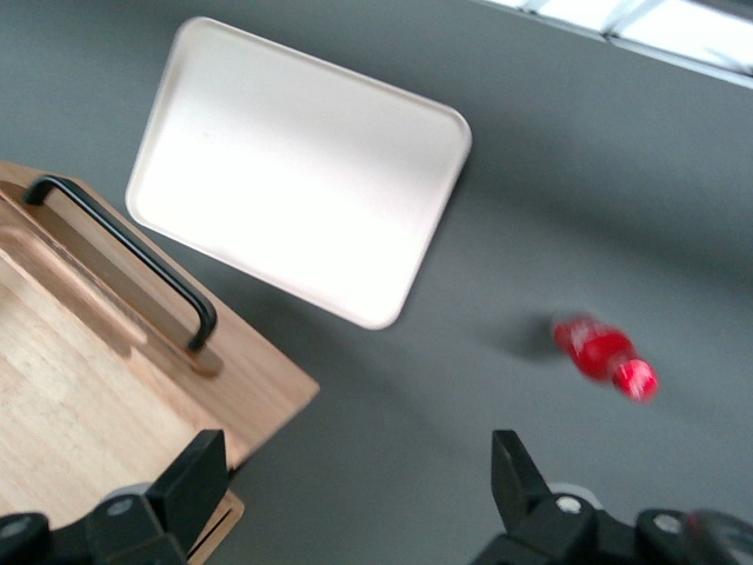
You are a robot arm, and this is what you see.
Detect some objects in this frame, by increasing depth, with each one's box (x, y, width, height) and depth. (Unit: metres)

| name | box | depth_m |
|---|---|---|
| wooden box | [0, 162, 318, 365] | 0.361 |
| red bottle | [553, 315, 105, 88] | 0.396 |
| white rectangular tray | [127, 18, 344, 310] | 0.548 |

